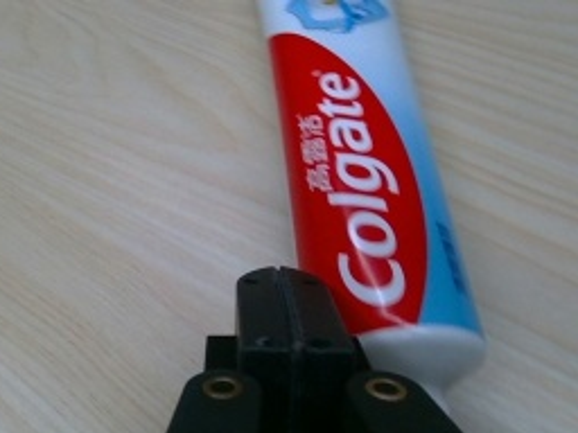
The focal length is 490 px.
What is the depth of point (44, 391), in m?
0.132
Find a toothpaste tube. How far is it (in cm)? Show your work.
Location: (375, 242)
Edges: (295, 215), (439, 176)
Size in the image = √((439 - 295)² + (215 - 176)²) = 149 px
Real size ≈ 3.8 cm
Distance from the camera = focal length · real size / size in the image = 490 · 3.8 / 149 = 12.5 cm
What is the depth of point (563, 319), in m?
0.126
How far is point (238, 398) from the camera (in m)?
0.069
